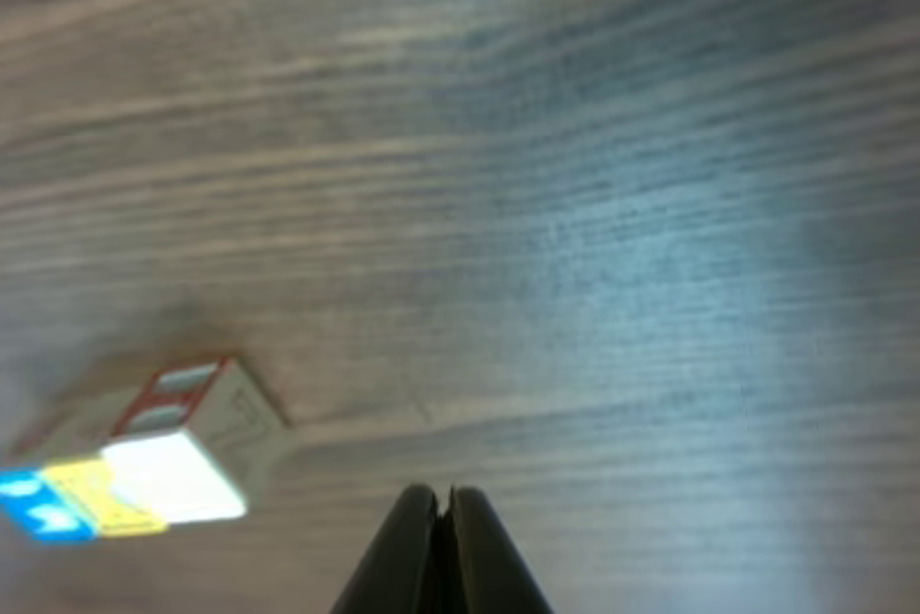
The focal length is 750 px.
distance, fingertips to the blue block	18.3 cm.
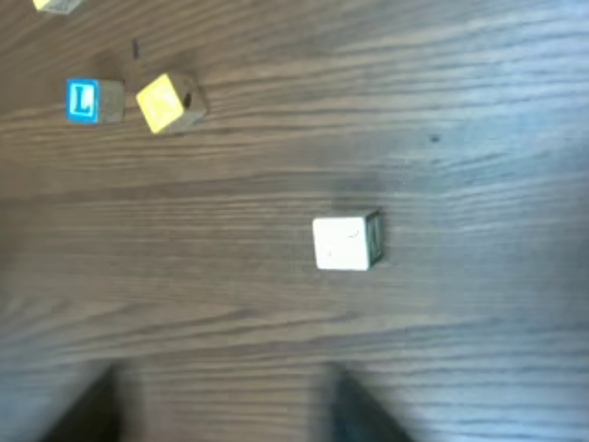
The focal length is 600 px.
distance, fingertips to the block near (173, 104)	31.3 cm.
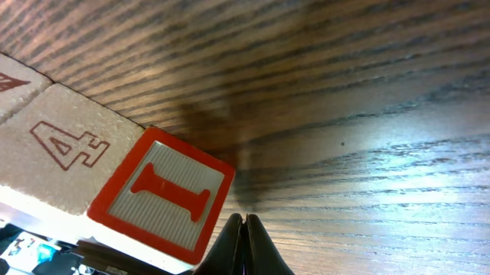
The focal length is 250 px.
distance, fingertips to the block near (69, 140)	6.4 cm.
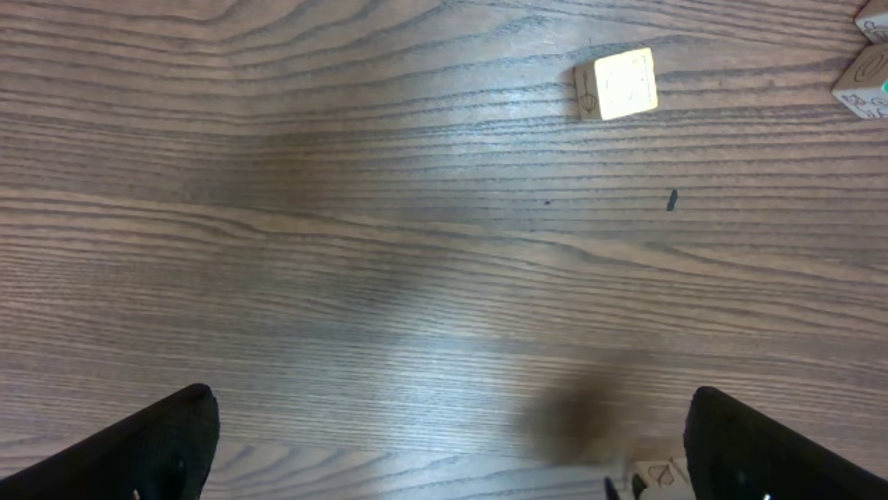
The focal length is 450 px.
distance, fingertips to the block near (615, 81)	19.5 cm.
